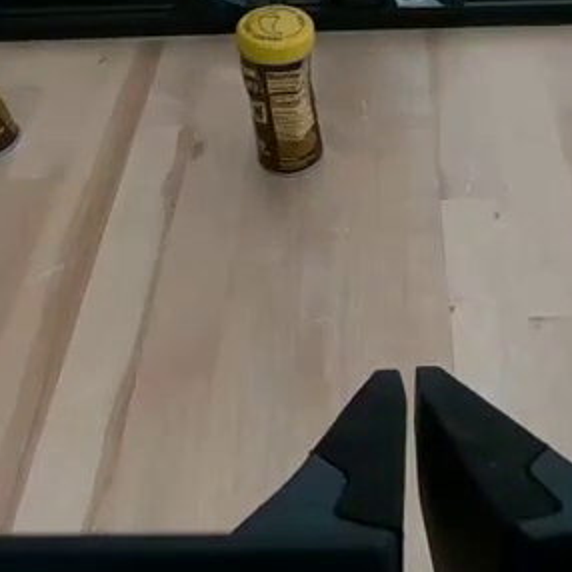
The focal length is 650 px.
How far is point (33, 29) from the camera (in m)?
0.591
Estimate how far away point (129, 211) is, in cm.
46.2
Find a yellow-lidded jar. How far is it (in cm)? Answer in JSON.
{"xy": [277, 27], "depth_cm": 40.0}
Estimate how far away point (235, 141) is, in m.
0.501
